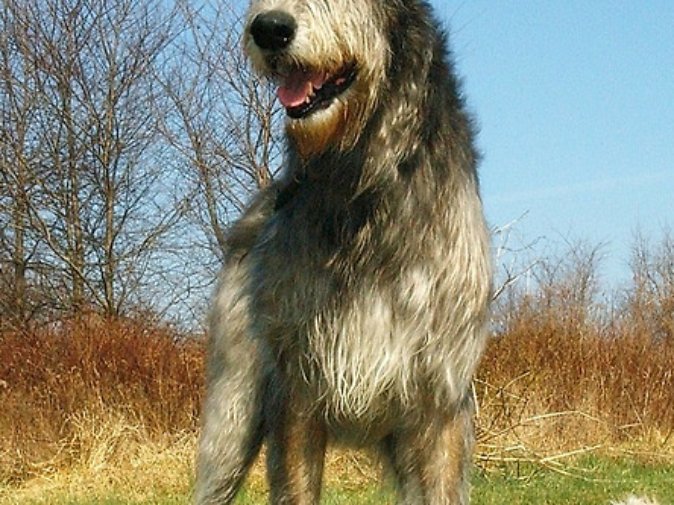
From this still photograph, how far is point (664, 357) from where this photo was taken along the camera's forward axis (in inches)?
608

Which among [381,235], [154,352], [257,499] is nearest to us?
[381,235]

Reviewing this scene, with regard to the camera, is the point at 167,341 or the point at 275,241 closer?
the point at 275,241

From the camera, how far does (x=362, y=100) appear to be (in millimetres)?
3523

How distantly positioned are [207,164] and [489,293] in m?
14.7

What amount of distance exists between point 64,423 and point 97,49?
28.0 ft

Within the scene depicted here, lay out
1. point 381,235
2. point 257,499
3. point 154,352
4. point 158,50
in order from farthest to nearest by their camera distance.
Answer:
point 158,50 → point 154,352 → point 257,499 → point 381,235

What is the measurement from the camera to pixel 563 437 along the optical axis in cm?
1305

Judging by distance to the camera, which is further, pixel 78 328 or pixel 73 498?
pixel 78 328

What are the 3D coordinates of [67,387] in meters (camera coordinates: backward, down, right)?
(-13.11, 1.50, -3.00)

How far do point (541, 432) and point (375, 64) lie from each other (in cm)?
979

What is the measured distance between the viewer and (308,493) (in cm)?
388

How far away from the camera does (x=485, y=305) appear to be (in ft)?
12.6

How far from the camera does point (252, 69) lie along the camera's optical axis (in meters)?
3.51

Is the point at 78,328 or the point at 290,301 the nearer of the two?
the point at 290,301

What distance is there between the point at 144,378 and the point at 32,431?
1.43 m

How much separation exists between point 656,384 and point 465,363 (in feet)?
38.2

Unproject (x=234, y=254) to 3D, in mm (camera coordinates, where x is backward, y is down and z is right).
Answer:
(-4488, 6, -386)

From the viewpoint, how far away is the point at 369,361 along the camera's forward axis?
372 cm

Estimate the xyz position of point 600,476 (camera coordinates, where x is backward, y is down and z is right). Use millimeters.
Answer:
(-11308, 2111, 2468)

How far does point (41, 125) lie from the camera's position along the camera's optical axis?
63.2 feet

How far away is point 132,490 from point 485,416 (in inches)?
151

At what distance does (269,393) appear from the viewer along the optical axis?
13.4ft
